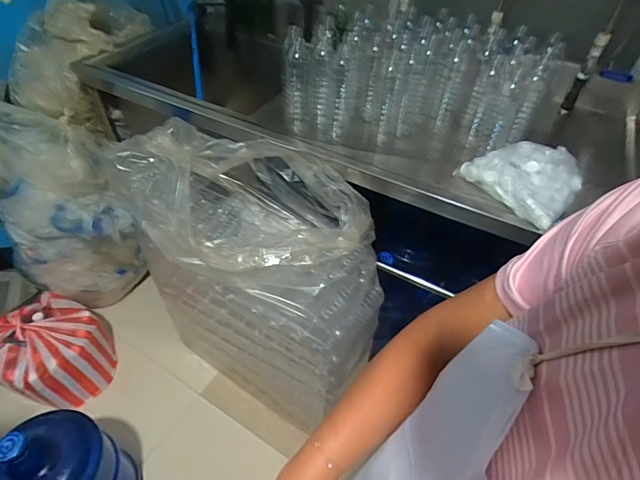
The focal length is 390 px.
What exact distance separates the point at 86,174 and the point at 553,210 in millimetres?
1283

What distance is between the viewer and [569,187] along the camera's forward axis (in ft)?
2.572

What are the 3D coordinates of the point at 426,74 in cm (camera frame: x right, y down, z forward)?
(25.4, -39.5, 94.4)

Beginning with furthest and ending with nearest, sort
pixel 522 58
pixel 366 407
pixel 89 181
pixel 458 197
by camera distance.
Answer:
pixel 89 181 > pixel 522 58 > pixel 458 197 > pixel 366 407

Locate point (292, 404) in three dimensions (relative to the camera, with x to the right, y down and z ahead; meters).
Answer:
(-0.085, 0.500, 1.202)

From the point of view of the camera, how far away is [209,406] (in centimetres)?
142.3

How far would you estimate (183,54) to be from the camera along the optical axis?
1335mm

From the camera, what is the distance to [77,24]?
116.7 centimetres

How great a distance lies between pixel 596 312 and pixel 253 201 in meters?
0.931

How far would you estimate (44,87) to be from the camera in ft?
3.702

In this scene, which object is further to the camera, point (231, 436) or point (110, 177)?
point (231, 436)

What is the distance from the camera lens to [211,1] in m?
1.348

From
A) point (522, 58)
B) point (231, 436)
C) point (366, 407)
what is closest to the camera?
point (366, 407)

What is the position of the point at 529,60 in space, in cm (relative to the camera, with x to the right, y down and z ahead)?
(50.3, -43.2, 95.0)

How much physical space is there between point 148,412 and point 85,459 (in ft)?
1.352

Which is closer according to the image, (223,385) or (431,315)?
(431,315)

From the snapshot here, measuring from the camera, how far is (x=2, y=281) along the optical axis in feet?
5.425

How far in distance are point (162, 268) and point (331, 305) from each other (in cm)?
52.8

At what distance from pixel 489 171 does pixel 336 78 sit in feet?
1.316

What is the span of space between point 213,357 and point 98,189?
0.674 m

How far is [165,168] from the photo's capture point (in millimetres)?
931

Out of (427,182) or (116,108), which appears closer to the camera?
(427,182)

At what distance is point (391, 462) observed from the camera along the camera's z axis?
1.313ft
